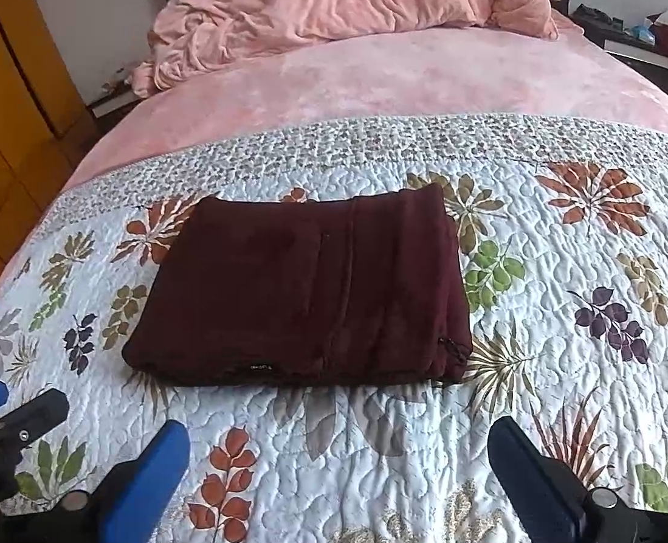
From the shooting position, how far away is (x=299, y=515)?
228 millimetres

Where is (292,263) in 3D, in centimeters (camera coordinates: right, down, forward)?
(-3.6, -0.7, 32.2)

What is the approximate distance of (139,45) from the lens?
1599mm

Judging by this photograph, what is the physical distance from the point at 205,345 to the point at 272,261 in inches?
3.75

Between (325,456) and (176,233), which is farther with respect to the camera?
(176,233)

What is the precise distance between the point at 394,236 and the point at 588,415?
0.717 feet

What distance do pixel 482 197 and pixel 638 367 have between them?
0.849 ft

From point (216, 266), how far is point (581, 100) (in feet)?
2.422

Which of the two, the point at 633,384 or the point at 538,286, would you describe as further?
the point at 538,286

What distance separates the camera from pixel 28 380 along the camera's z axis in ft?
1.195

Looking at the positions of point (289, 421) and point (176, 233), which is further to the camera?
point (176, 233)

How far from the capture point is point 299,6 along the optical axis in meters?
0.969

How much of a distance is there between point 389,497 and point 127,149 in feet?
2.975

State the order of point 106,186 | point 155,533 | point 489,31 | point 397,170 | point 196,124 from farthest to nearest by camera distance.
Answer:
point 489,31 > point 196,124 > point 106,186 > point 397,170 > point 155,533

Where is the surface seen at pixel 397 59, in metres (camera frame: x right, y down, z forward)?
(0.155, -0.541, 0.827)

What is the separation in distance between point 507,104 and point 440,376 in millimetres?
557

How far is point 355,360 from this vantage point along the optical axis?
0.816 ft

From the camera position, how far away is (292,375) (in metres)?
0.249

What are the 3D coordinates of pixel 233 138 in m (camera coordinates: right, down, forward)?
(-0.184, -0.250, 0.647)

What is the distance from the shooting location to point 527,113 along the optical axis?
0.549 meters

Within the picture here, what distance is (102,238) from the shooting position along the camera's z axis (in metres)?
0.523

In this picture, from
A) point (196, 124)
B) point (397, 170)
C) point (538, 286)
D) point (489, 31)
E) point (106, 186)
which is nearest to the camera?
point (538, 286)

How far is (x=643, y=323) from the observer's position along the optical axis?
0.263 meters
